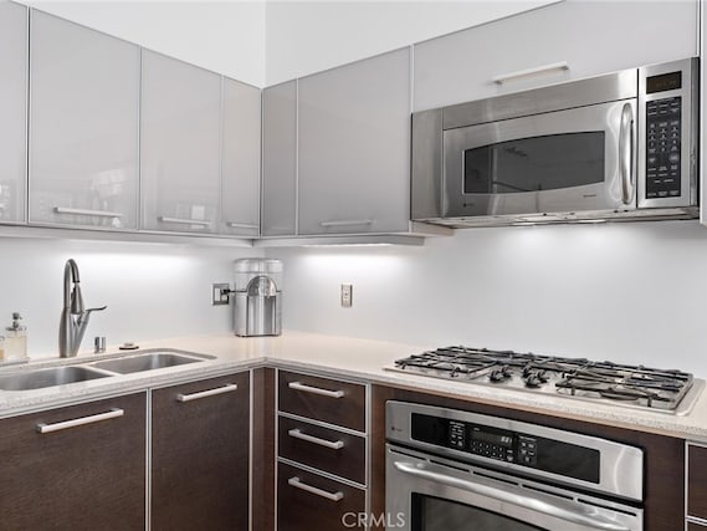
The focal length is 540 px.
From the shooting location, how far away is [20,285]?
2.00 metres

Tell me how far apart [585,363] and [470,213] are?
67 cm

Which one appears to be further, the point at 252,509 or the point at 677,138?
the point at 252,509

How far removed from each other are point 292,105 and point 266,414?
136cm

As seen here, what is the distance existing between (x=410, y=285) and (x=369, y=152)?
634 mm

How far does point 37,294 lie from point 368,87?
1529mm

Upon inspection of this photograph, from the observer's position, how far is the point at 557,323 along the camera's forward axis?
81.7 inches

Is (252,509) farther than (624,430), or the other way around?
(252,509)

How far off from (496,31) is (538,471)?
1.43 metres

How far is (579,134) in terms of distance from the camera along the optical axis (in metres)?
1.69

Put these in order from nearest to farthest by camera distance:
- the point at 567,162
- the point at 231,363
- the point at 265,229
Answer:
the point at 567,162
the point at 231,363
the point at 265,229

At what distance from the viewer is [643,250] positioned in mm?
1897

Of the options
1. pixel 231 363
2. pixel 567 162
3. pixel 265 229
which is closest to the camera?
pixel 567 162

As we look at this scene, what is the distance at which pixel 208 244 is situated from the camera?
7.81ft

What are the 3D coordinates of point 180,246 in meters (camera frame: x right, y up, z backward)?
(-0.83, 0.09, -2.58)

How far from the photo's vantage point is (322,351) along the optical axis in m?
2.26

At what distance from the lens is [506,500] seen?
1550 mm

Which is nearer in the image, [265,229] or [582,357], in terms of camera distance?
[582,357]

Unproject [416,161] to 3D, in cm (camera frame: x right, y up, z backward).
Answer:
(24, 39, -206)

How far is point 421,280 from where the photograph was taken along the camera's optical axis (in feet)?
7.95

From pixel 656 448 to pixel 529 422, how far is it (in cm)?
31

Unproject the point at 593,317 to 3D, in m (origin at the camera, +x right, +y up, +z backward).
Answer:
(0.87, -0.19, -2.00)

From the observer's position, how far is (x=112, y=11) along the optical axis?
225 centimetres
